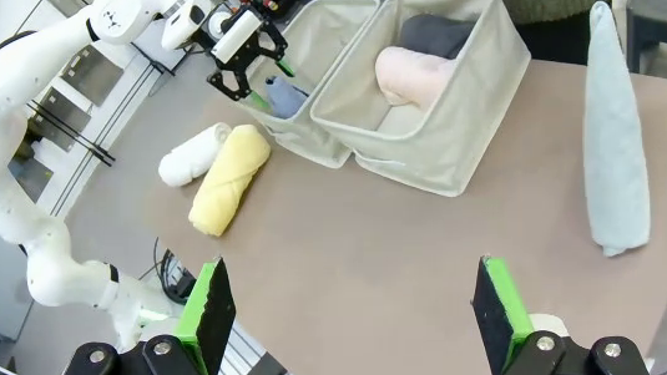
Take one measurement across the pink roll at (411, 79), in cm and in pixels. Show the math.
True size ≈ 8.3 cm
Opposite edges: (406, 102), (418, 52)
Apparent size = √((418 - 406)² + (102 - 52)²) = 51 px
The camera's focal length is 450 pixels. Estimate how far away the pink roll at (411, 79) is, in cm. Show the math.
Distance = focal length · true size / apparent size = 450 · 8.3 / 51 = 73.2 cm
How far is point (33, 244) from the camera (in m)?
0.80
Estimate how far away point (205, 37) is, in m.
0.61
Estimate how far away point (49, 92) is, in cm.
363.0
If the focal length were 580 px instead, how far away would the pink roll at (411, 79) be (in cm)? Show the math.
Distance = focal length · true size / apparent size = 580 · 8.3 / 51 = 94.4 cm
